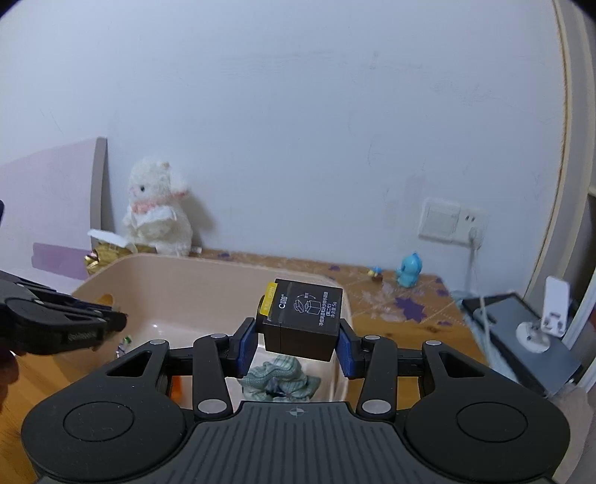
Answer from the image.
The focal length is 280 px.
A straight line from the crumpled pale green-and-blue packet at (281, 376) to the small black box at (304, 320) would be 14.7 cm long.
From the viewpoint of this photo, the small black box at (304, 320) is 12.7 cm away.
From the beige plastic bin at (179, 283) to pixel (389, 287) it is 39.6 cm.
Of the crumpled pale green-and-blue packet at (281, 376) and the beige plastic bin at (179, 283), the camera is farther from the beige plastic bin.
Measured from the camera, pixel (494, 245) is 55.9 cm away.
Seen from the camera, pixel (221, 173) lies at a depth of 56.8 cm.
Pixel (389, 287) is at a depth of 54.1 cm.
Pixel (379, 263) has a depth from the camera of 61.5 cm.
